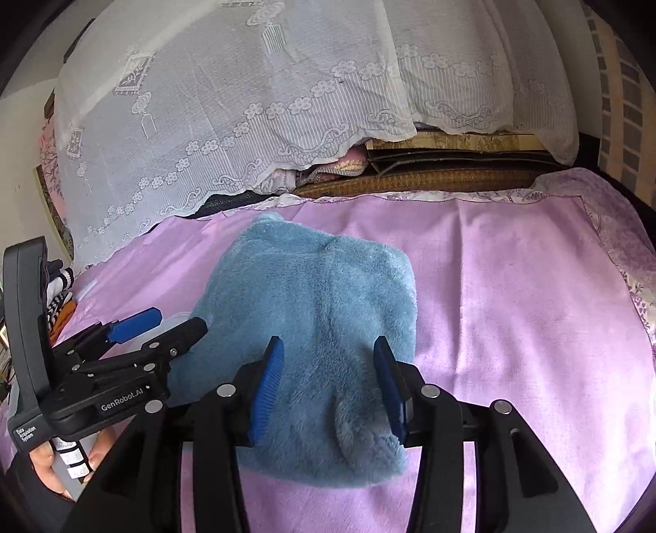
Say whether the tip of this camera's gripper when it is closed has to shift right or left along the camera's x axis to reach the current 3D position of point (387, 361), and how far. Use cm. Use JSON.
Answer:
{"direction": "right", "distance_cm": 2.3}

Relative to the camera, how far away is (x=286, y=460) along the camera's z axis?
0.099 metres

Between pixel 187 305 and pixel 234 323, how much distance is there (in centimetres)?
21.8

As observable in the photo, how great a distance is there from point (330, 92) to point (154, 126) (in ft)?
1.731

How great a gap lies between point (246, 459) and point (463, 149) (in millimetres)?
581

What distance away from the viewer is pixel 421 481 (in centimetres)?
4.4

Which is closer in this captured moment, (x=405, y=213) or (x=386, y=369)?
(x=386, y=369)

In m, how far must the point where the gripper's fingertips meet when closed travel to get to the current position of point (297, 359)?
0.021

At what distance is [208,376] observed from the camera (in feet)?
0.435

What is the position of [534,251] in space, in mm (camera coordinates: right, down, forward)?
(235, -32, 219)

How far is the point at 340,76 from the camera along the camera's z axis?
0.374 metres

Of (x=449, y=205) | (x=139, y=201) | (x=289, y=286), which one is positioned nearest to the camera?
(x=289, y=286)

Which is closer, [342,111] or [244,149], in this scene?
[342,111]

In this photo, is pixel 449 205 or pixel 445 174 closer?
pixel 449 205

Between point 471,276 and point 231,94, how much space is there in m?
0.617

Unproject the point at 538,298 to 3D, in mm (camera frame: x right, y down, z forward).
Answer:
(201, 19, 181)

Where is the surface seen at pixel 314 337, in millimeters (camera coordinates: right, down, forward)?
(-8, 33, 142)

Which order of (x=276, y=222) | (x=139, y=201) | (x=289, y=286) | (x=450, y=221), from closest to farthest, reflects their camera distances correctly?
(x=289, y=286) → (x=276, y=222) → (x=450, y=221) → (x=139, y=201)

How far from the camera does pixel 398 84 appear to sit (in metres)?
0.341

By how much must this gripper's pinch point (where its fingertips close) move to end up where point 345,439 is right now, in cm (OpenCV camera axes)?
(0.6, 3.7, -3.0)

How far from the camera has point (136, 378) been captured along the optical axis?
0.289 feet

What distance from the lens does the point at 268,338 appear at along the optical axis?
145mm

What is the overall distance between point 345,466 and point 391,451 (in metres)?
0.023

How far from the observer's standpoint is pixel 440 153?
441 mm

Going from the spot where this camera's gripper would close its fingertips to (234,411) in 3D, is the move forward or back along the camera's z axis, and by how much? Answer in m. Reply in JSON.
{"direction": "back", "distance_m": 0.059}

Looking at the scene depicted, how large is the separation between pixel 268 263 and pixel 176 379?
0.110m

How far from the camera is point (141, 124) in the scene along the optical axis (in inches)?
19.33
